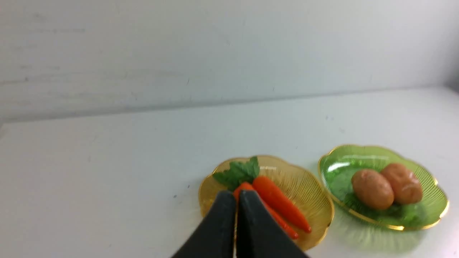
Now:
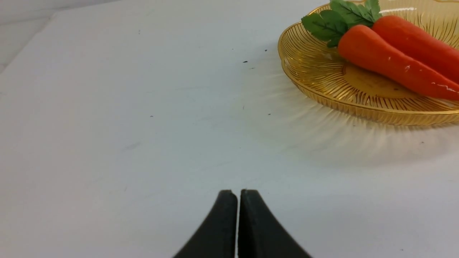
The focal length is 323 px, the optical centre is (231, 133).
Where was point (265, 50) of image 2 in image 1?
[188, 186]
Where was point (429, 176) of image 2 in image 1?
out of view
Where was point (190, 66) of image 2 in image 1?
[135, 199]
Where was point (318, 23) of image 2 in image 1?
[222, 177]
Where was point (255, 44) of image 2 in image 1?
[180, 180]
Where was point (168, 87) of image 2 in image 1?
[121, 220]
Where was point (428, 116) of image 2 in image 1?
hidden
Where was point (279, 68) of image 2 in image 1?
[198, 203]
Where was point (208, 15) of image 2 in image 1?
[143, 147]
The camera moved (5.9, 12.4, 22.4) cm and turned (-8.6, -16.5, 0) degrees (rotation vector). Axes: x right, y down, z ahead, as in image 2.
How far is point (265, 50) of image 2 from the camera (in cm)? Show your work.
Same point in image 1: (188, 186)
Lens distortion: small
With the camera's turn undone = (188, 186) rotated by (8.6, 16.5, 0) degrees = (282, 137)
Disparity in y = 137 - 50 = 87 px
Pixels from centre = 137 - 133 = 4 px
Depth = (focal length × move down - pixels from centre × move ahead) / disparity = (323 × 12.4 - 4 × 22.4) / 87 = (4005.2 - 89.6) / 87 = 3915.6 / 87 = 45.0 cm
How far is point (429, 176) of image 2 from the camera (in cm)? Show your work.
Same point in image 1: out of view, so can't triangulate
Estimated depth ≈ 26.5 cm
